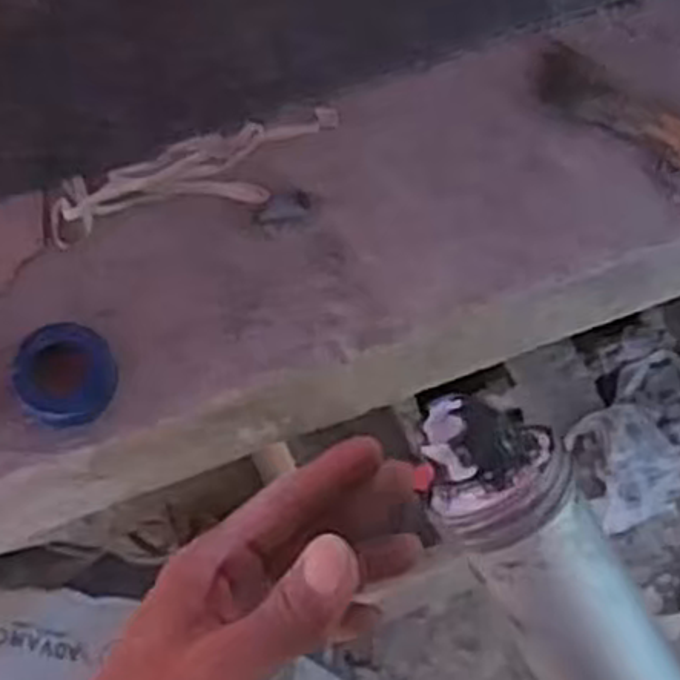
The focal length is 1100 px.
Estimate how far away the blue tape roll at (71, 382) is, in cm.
71.2
